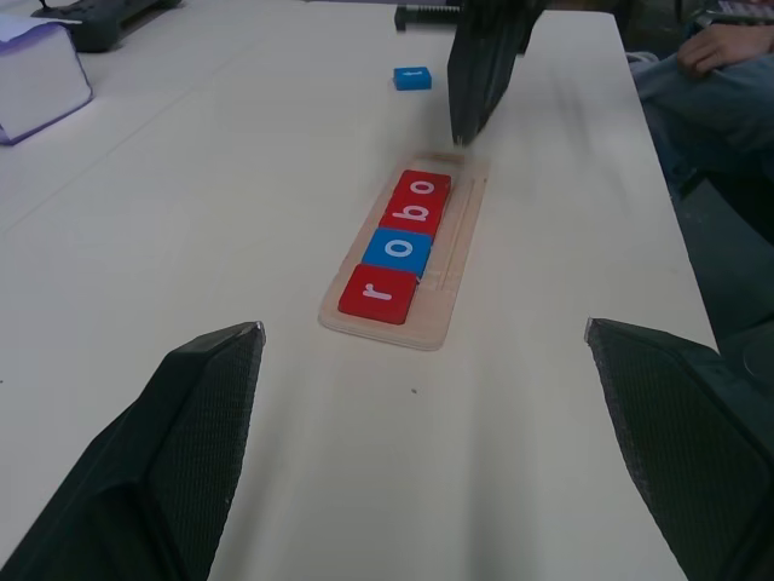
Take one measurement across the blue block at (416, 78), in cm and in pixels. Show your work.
Physical span ≈ 3.3 cm
Edges: (393, 78), (431, 78)
Span in the image = 431 - 393 = 38 px
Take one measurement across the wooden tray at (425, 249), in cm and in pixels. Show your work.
Physical span ≈ 6.5 cm
Edges: (358, 231), (465, 260)
Span in the image = √((465 - 358)² + (260 - 231)²) = 111 px
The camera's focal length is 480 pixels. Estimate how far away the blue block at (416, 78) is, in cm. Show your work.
Distance = focal length · physical span / span in the image = 480 · 3.3 / 38 = 41.7 cm
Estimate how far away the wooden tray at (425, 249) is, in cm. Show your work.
Distance = focal length · physical span / span in the image = 480 · 6.5 / 111 = 28.1 cm
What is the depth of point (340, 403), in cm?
20.2
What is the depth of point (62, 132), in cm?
37.9
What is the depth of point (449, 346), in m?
0.223
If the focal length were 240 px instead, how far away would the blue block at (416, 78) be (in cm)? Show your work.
Distance = focal length · physical span / span in the image = 240 · 3.3 / 38 = 20.8 cm
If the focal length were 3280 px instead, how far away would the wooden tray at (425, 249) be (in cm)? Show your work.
Distance = focal length · physical span / span in the image = 3280 · 6.5 / 111 = 192.1 cm
